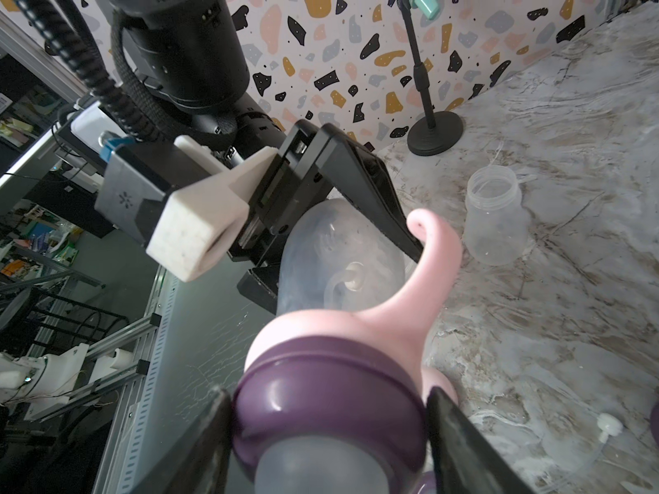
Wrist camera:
My fingers vs the bottle seen at [497, 218]: how far apart, left to right? Roughly is fine.
Answer: Best guess: 199 mm right.
Estimate the camera's range to the bottle seen at [497, 218]. Roughly is fine.
Answer: 334 mm or so.
